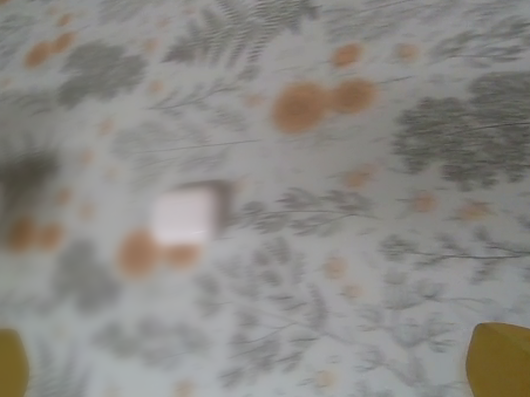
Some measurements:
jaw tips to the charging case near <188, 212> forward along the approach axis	22.6 centimeters
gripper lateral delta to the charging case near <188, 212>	3.9 centimeters to the left
